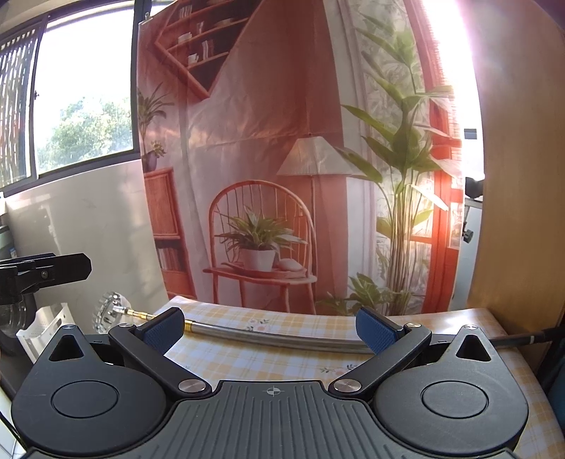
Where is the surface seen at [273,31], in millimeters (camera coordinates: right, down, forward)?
(11, -727, 672)

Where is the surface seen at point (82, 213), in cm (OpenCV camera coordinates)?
(-101.5, -18.4, 115.3)

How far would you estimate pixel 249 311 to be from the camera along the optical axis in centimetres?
69.5

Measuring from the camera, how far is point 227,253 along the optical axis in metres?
1.02

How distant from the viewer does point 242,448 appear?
39 mm

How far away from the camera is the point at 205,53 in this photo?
0.77m

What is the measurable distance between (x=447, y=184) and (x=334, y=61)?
1.684 ft

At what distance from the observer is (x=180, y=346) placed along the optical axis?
1.814ft

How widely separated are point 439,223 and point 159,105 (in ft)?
3.70

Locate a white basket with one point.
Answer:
(42, 330)

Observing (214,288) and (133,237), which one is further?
(133,237)

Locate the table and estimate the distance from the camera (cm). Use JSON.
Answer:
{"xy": [283, 357], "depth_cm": 50.3}

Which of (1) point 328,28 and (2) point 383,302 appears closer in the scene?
(1) point 328,28

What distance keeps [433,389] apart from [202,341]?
582 millimetres

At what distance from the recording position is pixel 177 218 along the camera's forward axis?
3.436 feet

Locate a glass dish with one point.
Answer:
(109, 313)

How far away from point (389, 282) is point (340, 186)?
36.3cm

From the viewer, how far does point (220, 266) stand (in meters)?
1.05

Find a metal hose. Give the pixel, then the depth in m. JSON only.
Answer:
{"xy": [279, 337], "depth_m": 0.525}

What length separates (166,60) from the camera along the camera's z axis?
32.94 inches
